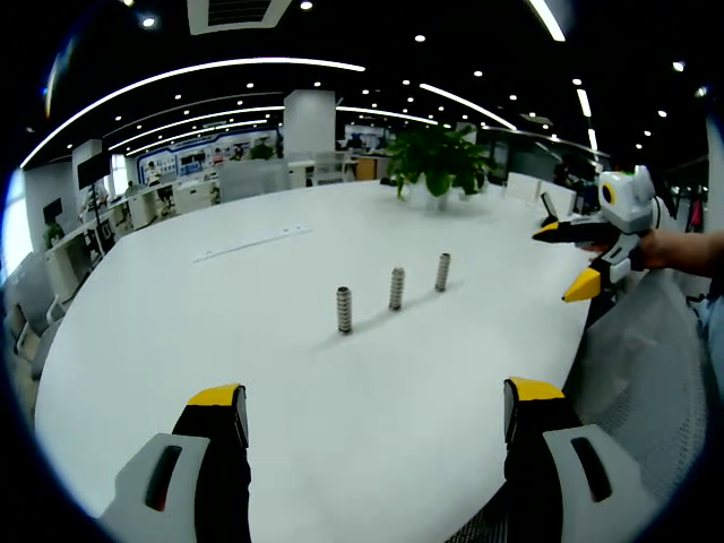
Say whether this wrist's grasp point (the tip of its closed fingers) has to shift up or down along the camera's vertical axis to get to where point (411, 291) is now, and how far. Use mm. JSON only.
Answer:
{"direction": "up", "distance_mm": 34}

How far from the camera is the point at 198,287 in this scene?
334 mm

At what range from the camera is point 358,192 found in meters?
0.977

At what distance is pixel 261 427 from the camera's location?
160 millimetres

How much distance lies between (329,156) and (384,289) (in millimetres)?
3043

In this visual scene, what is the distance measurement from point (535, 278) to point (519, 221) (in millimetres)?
487

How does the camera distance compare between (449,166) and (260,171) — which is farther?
(260,171)

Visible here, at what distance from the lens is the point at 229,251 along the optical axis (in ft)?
1.503

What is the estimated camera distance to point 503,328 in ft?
0.902

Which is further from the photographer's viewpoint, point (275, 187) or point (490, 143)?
point (490, 143)

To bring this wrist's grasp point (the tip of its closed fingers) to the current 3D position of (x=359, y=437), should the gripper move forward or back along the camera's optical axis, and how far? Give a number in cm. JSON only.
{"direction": "forward", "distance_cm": 4.6}

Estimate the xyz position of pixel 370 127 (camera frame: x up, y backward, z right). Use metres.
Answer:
(4.215, -5.914, 0.005)

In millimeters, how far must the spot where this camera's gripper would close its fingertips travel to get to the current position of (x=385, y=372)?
115

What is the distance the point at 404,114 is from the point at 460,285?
7.282 m

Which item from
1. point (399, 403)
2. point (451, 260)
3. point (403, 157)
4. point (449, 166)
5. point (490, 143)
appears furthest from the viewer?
point (490, 143)

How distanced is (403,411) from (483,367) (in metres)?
0.103

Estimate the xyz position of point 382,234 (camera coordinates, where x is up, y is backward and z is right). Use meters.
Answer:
(0.092, -0.547, 0.029)

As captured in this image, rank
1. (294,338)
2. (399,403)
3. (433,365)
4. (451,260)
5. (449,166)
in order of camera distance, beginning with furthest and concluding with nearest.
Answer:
1. (449,166)
2. (451,260)
3. (294,338)
4. (433,365)
5. (399,403)

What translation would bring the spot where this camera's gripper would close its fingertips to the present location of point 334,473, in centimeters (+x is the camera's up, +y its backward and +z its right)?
(-9.1, -1.6, -3.1)

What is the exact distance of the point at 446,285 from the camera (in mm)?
364

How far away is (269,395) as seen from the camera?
0.624 ft

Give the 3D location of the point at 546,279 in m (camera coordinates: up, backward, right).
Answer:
(-0.011, -0.388, 0.358)

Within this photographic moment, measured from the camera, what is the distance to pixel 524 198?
1180 millimetres

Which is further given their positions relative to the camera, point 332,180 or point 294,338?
point 332,180

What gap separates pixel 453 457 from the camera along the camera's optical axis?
14.1 centimetres

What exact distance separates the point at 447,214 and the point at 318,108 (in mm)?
5798

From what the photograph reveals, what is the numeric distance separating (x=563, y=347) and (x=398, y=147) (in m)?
0.789
